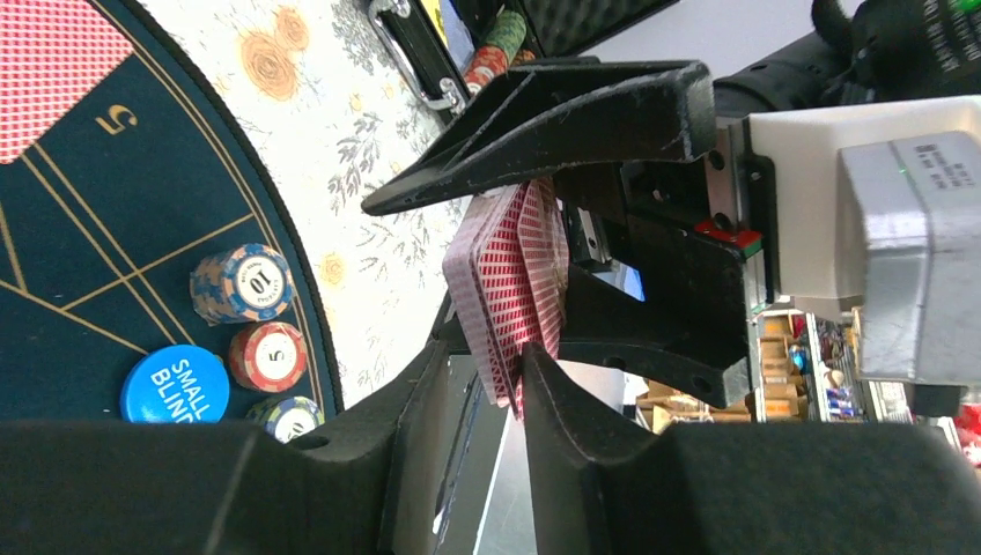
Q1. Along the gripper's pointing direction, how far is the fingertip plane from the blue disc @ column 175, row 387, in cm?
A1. about 3.5 cm

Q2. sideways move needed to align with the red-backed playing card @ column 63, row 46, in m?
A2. left by 0.193 m

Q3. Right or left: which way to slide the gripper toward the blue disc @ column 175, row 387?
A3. left

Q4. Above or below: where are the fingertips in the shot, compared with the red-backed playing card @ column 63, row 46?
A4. below

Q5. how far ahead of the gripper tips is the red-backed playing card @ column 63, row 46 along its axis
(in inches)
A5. about 5.7 in

